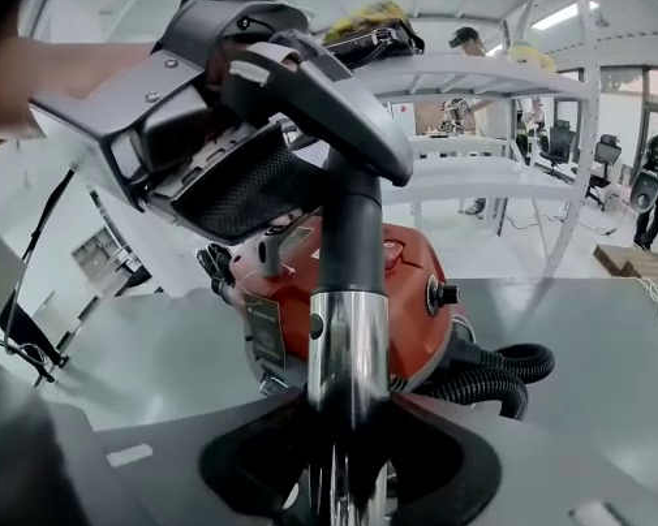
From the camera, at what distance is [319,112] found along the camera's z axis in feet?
0.28

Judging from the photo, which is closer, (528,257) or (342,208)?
(342,208)

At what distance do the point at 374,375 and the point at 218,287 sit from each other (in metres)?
0.33

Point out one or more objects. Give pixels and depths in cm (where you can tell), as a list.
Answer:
- black handle (339,100)
- black ribbed hose (507,374): 15.6 cm
- chrome wand (348,348): 7.9 cm

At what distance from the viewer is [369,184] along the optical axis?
0.347ft

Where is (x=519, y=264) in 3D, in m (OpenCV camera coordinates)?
(1.002, -0.026, 0.778)

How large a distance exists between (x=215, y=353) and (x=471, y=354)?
85.5cm

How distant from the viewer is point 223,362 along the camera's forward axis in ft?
2.13

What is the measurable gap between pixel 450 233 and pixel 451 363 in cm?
120.9

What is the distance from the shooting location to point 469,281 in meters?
0.66

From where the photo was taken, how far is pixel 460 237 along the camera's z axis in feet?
3.62

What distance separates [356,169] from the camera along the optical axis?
107 mm

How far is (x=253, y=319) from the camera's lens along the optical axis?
0.21 meters

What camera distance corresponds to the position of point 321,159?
24.81 inches

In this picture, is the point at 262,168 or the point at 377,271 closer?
the point at 377,271

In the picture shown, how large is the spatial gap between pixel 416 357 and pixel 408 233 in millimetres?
141

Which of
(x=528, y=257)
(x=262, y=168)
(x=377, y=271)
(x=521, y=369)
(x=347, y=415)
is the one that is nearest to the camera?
(x=347, y=415)

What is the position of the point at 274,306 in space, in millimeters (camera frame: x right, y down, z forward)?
(-53, 41, 185)
